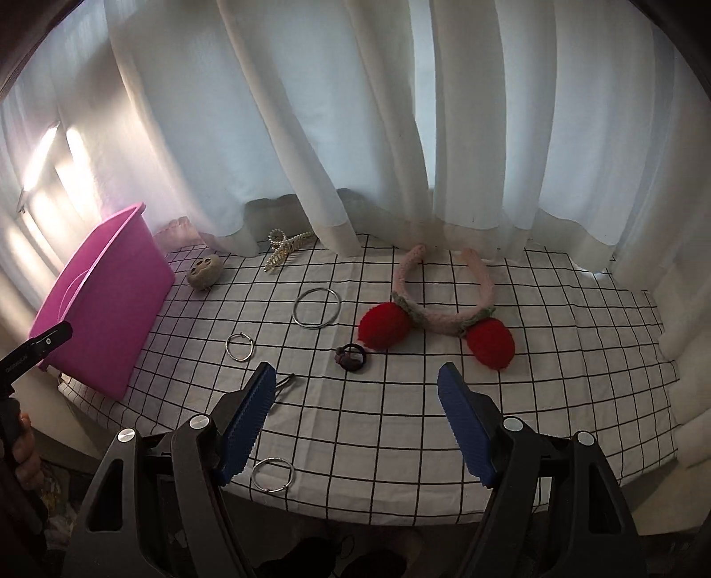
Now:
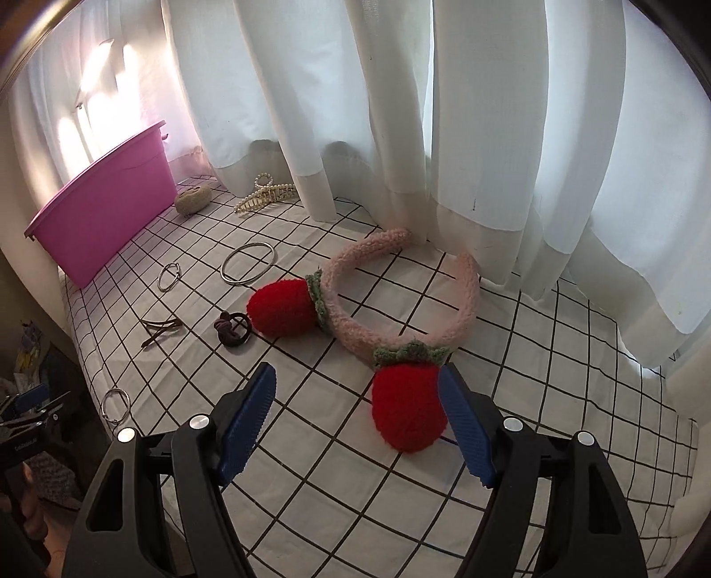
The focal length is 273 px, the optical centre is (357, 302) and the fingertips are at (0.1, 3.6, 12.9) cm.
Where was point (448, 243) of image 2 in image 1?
[452, 245]
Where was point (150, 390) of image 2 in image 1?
[306, 439]
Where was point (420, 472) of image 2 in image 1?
[512, 376]
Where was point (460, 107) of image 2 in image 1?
[462, 161]
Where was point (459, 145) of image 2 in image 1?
[461, 184]
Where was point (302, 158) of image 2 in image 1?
[333, 211]
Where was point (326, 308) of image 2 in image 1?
[421, 313]
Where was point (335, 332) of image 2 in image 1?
[429, 325]
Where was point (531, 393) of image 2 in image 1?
[540, 313]
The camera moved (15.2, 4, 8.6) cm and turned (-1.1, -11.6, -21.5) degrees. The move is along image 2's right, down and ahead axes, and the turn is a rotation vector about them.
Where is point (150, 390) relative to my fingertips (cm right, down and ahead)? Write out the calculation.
Match in image 1: (306, 439)
Lens distortion: too large to triangulate
Depth by eye ≈ 20.2 cm
Right of the camera ≈ -20.5 cm
Down from the camera ≈ 8.7 cm
Offset = (right, down, depth) - fingertips = (-20.5, 8.7, 20.2) - (0.1, 3.6, 12.9) = (-20.6, 5.1, 7.3) cm
If I closed now, would that point be between the fingertips? no
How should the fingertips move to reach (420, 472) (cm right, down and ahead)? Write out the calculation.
Match in image 1: (512, 376)
Lens distortion: too large to triangulate
Depth by eye ≈ 15.8 cm
Right of the camera ≈ 4.3 cm
Down from the camera ≈ 11.7 cm
Offset = (right, down, depth) - fingertips = (4.3, 11.7, 15.8) - (0.1, 3.6, 12.9) = (4.2, 8.1, 2.9) cm
If I closed now, would that point be between the fingertips? no
